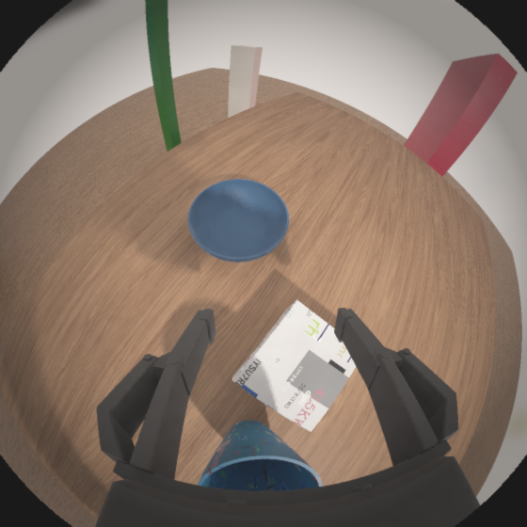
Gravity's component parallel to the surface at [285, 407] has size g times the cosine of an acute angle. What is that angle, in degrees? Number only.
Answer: 90
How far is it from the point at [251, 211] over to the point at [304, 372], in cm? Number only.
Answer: 21.6
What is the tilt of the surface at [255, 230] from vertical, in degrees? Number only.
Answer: 90
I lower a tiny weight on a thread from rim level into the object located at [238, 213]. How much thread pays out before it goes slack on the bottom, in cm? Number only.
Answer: 3.4
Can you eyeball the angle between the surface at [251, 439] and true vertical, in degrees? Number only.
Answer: 7
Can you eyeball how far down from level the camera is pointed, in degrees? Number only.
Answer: 65
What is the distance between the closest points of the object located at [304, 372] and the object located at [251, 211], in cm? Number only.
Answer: 6.0
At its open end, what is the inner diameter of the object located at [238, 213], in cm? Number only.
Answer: 11.7
